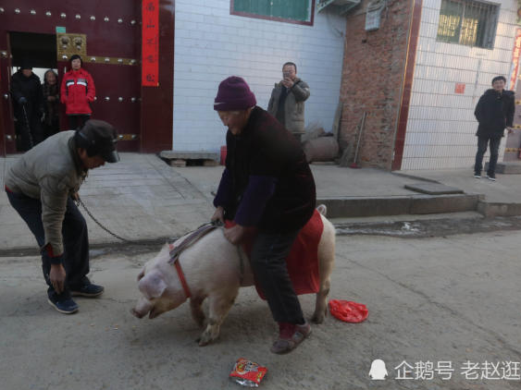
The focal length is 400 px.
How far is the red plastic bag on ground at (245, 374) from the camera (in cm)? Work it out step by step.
Endpoints: (233, 365), (262, 379)
Actual size ≈ 17.6 cm
Apparent size = √((262 - 233)² + (379 - 365)²) = 32 px
Distance from the camera = focal length × actual size / apparent size = 400 × 17.6 / 32 = 220.0 cm
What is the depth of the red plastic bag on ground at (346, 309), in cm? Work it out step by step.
Endpoints: (328, 308), (368, 314)
Actual size ≈ 29.3 cm
Apparent size = √((368 - 328)² + (314 - 308)²) = 40 px
Distance from the camera = focal length × actual size / apparent size = 400 × 29.3 / 40 = 293.0 cm
